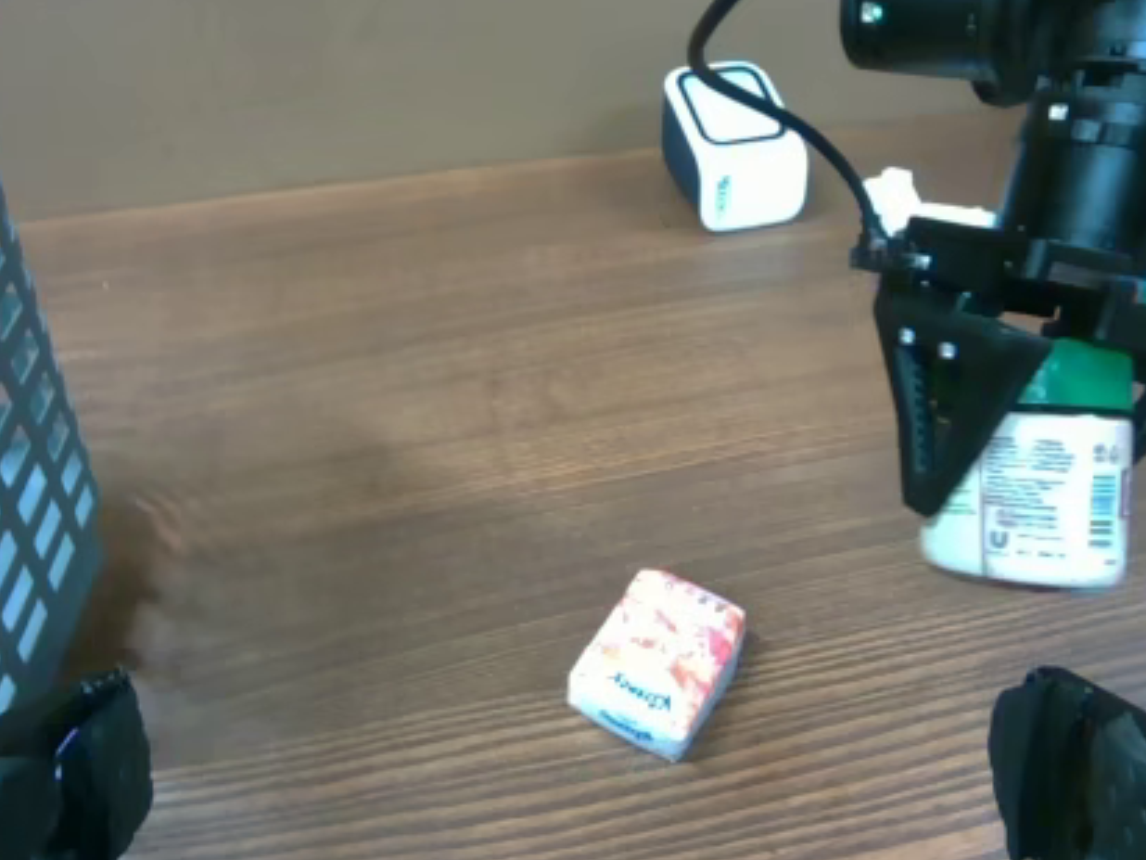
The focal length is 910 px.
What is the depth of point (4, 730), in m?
0.076
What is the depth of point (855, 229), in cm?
71.2
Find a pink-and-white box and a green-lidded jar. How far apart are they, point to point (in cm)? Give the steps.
Pink-and-white box: pixel (652, 672), depth: about 39.6 cm
Green-lidded jar: pixel (1030, 527), depth: about 29.8 cm
Offset across the image: about 14.2 cm
Depth offset = 39.6 - 29.8 = 9.8 cm
Straight-line distance = sqrt(offset across the image^2 + depth offset^2) = sqrt(14.2^2 + 9.8^2) = 17.3 cm
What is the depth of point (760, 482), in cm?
51.0
